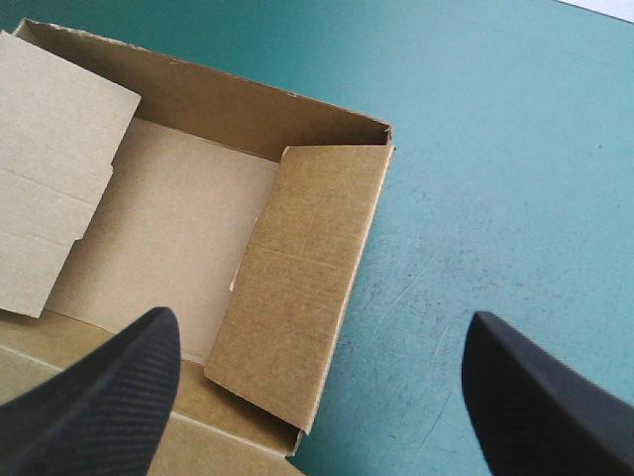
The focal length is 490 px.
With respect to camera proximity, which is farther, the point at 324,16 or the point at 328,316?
the point at 324,16

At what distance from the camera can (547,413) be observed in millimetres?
83

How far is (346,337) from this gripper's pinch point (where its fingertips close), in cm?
27.2

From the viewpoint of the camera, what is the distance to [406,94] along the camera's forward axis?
0.45 m

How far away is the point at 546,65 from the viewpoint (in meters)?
0.46

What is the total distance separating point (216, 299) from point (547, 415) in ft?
1.11

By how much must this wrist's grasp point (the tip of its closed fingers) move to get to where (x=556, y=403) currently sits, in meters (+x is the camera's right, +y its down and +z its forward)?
(0.038, -0.002, -0.042)

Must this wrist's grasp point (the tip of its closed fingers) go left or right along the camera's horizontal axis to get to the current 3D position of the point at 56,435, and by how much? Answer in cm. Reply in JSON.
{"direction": "left", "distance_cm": 3.7}

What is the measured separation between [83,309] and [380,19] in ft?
1.23

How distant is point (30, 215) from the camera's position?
0.32 m

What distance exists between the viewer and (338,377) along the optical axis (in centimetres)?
37.7

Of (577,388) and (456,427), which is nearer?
(577,388)

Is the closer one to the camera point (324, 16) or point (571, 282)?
point (571, 282)

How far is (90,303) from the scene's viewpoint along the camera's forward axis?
0.40 meters

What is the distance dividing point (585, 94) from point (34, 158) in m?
0.45

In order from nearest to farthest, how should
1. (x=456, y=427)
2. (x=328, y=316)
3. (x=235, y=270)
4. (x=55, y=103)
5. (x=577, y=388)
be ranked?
(x=577, y=388), (x=328, y=316), (x=55, y=103), (x=456, y=427), (x=235, y=270)

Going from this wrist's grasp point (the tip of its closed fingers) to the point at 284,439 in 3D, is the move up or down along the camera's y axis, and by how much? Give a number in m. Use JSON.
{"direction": "down", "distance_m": 0.097}

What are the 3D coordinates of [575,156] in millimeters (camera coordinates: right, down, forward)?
(226, -51, 429)

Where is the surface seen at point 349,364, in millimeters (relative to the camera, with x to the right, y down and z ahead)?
(26, 116, 380)

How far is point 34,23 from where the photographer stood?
1.120ft

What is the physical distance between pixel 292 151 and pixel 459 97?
0.572ft

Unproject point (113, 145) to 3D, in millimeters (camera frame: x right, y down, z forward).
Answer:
(-141, -49, 345)

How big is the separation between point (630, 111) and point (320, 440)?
0.39 metres

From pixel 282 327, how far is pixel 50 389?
0.23m

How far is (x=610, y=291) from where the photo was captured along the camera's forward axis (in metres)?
0.39

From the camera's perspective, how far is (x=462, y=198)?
0.42 metres

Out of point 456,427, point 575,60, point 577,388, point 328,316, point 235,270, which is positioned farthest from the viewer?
point 575,60
